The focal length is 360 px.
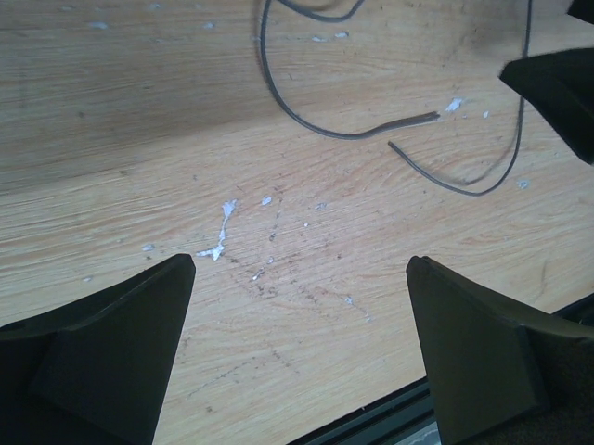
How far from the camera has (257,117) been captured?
0.213 m

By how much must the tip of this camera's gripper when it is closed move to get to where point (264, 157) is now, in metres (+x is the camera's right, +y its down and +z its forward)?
(-0.014, -0.058, 0.072)

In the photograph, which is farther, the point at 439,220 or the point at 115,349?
the point at 439,220

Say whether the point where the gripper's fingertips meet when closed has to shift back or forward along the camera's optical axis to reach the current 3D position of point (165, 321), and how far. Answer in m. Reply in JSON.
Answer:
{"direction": "back", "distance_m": 0.029}

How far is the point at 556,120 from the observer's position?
0.221 meters

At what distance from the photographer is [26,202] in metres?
0.178

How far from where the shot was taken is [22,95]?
16.6 cm

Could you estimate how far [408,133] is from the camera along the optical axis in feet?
0.855

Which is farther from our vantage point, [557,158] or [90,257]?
[557,158]

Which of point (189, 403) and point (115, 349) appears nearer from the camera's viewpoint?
point (115, 349)

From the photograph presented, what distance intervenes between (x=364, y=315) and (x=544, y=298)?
0.797ft

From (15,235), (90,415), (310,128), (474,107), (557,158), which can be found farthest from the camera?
(557,158)

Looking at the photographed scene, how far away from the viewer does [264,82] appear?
0.686ft

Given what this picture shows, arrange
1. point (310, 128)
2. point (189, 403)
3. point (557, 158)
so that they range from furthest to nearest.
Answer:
point (557, 158), point (189, 403), point (310, 128)

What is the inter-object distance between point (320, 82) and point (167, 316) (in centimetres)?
16.6

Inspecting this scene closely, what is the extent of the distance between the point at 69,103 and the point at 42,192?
0.046m

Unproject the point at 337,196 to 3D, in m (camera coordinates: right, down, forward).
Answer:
(0.027, -0.019, 0.251)

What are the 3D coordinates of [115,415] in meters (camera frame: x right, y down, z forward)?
(-0.045, 0.048, 0.089)

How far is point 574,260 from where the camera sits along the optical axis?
0.400 m

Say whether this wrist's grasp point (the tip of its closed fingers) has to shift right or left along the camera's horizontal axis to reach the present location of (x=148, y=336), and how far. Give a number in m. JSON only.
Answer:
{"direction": "left", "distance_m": 0.038}

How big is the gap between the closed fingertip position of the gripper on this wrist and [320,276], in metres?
0.119

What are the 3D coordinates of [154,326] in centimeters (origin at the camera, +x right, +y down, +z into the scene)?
(-4.4, 3.2, 11.1)

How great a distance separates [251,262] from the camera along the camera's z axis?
23.8 cm

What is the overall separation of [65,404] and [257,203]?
166 mm

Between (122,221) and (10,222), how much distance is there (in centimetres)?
5.0

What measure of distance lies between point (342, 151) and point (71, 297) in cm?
18.3

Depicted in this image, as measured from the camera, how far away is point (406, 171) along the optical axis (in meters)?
0.269
